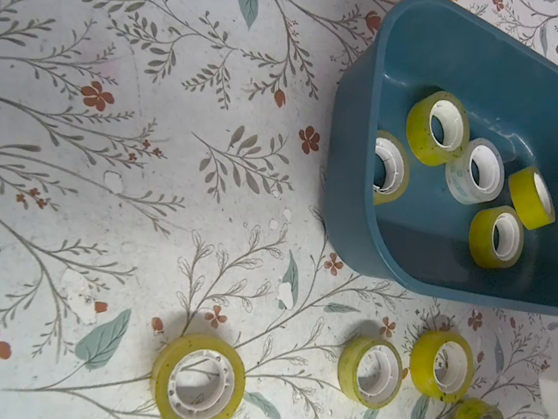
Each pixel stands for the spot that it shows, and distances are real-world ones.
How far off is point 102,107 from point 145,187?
4.5 cm

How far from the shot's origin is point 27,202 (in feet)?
0.69

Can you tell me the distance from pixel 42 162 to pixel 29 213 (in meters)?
0.03

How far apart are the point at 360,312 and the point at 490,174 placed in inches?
6.28

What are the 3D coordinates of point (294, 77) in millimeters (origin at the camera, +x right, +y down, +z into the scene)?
(11, -82, 286)

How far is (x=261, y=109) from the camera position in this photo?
27.2cm

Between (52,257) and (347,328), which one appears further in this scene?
(347,328)

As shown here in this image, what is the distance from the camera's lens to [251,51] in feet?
0.90

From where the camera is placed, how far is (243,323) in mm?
247

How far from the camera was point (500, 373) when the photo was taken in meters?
0.33

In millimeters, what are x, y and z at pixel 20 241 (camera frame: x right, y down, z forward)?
(-127, 16, 206)

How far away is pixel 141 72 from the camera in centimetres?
24.4

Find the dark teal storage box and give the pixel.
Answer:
(352,187)

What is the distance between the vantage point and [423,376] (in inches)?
11.09

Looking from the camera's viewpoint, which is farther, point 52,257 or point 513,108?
point 513,108

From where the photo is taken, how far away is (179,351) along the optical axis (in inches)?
8.31

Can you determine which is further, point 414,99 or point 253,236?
point 414,99

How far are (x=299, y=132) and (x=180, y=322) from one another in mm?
140
